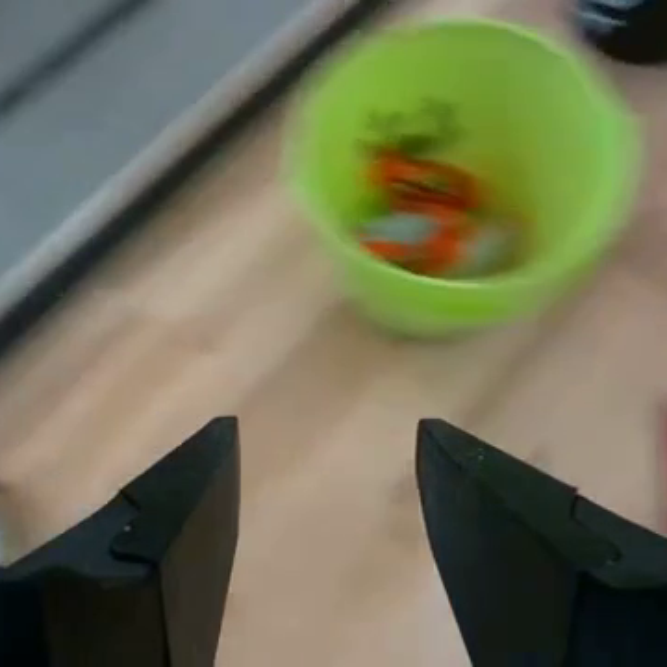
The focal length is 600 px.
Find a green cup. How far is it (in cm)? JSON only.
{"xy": [465, 167], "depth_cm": 36.6}
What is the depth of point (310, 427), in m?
0.349
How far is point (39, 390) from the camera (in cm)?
37.3
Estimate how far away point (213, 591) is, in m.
0.082
